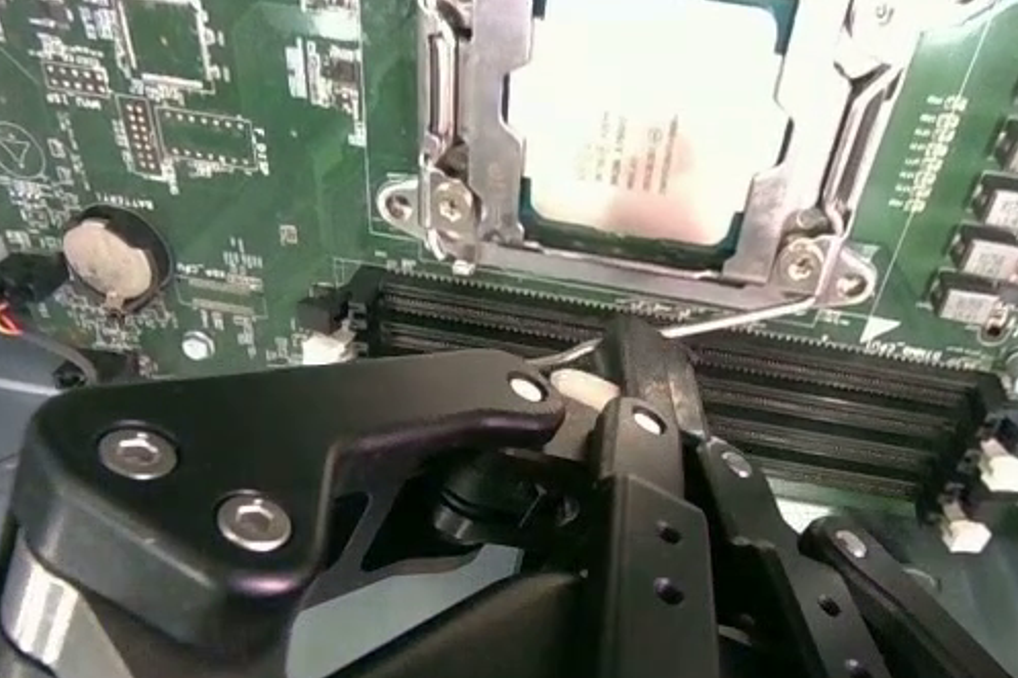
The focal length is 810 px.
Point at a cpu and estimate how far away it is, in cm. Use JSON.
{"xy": [640, 117], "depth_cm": 14.4}
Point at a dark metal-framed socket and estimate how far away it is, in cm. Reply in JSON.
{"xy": [455, 150], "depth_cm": 15.5}
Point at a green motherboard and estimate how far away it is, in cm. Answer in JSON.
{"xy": [222, 107], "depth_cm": 16.2}
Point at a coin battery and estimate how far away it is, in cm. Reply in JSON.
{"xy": [113, 261], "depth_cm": 18.1}
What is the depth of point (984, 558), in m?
0.203
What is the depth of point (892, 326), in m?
0.173
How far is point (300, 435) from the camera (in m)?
0.082
